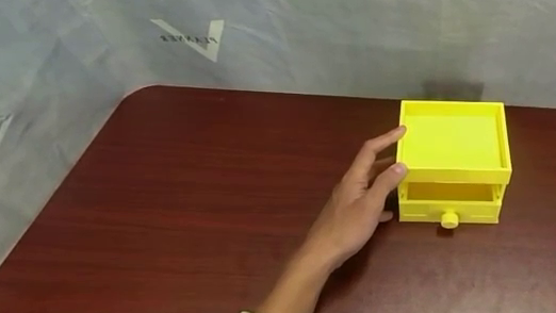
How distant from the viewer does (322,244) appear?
467 millimetres

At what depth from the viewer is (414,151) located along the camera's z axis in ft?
1.641

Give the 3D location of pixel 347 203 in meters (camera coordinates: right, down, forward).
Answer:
(0.062, 0.048, 0.476)

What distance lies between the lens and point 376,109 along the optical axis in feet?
2.305

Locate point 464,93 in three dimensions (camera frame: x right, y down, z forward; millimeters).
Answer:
(237, -87, 628)

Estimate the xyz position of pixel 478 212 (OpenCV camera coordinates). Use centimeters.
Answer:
(21.4, 7.3, 53.9)

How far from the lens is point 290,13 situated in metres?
0.552

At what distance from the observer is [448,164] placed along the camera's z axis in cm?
48.0

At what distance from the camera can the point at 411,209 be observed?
555 mm

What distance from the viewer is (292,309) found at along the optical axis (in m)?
0.464

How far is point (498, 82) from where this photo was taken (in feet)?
1.941

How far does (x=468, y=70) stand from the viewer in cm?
57.9

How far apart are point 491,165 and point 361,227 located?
0.461 ft
